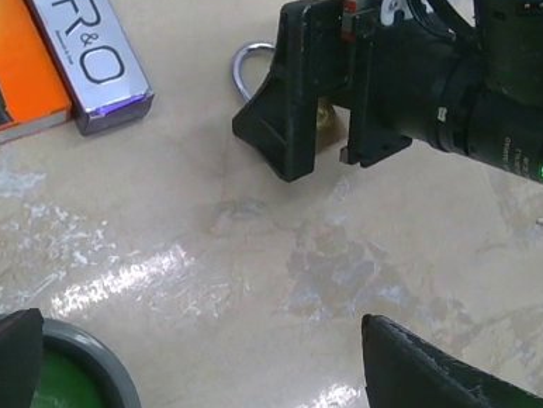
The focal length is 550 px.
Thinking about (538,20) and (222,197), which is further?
(222,197)

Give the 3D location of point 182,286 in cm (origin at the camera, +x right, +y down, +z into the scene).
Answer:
(-6.0, 5.6, 36.5)

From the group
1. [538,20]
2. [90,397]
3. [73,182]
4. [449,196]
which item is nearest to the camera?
[538,20]

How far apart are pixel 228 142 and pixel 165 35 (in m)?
0.093

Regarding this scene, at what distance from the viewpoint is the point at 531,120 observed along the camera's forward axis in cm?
25.5

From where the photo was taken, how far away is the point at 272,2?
1.498 ft

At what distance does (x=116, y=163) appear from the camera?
1.210 ft

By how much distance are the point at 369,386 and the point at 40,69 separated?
11.62 inches

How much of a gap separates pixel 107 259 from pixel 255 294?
0.344 ft

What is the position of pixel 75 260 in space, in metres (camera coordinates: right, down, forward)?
(-0.126, 0.036, 0.341)

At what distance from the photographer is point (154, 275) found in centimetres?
35.9

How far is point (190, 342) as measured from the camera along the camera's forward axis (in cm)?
35.7

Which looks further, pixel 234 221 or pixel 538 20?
pixel 234 221

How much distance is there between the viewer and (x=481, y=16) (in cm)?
22.0

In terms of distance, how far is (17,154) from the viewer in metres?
0.345

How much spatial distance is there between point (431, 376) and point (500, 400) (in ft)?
0.048

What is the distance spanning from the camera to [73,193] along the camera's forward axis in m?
0.352

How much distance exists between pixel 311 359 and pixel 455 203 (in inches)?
7.48

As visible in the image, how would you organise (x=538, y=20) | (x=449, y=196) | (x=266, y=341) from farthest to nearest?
1. (x=449, y=196)
2. (x=266, y=341)
3. (x=538, y=20)

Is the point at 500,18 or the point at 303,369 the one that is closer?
the point at 500,18

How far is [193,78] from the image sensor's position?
0.409 metres

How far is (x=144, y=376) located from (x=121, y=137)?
6.36 inches

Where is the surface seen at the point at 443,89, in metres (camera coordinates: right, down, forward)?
(0.085, -0.057, 0.282)
